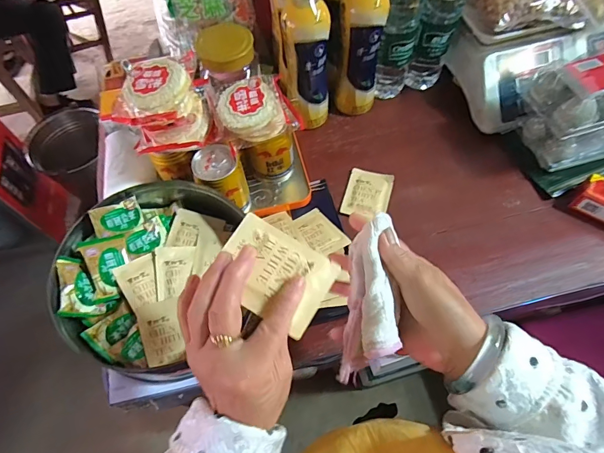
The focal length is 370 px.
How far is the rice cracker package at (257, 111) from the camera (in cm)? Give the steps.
Opposite edges: (218, 127), (289, 101)
Real size ≈ 9.5 cm
Size in pixels = √((289 − 218)² + (127 − 101)²) = 76 px
Distance = focal length × real size ÷ size in pixels = 370 × 9.5 ÷ 76 = 46.2 cm
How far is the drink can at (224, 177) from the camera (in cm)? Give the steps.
Opposite edges: (191, 160), (249, 196)
Real size ≈ 9.1 cm
Size in pixels = √((249 − 191)² + (196 − 160)²) = 68 px
Distance = focal length × real size ÷ size in pixels = 370 × 9.1 ÷ 68 = 49.5 cm
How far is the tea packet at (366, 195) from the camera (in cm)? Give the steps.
Opposite edges: (358, 167), (348, 215)
Real size ≈ 7.0 cm
Size in pixels = √((358 − 348)² + (215 − 167)²) = 49 px
Distance = focal length × real size ÷ size in pixels = 370 × 7.0 ÷ 49 = 52.9 cm
